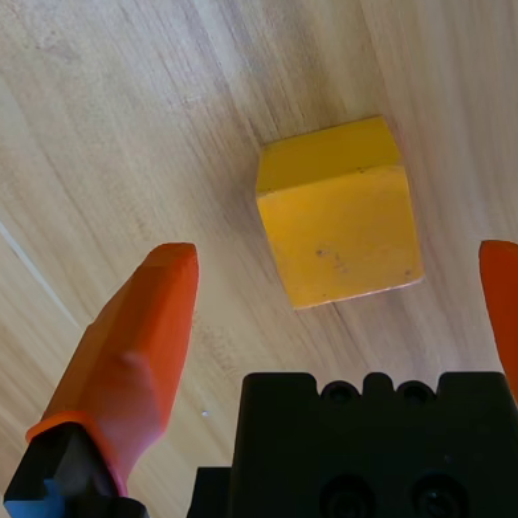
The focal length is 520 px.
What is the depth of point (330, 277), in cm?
15.0
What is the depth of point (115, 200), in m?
0.178
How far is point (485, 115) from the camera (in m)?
0.169
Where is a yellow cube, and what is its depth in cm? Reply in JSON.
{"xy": [335, 212], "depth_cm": 14.0}
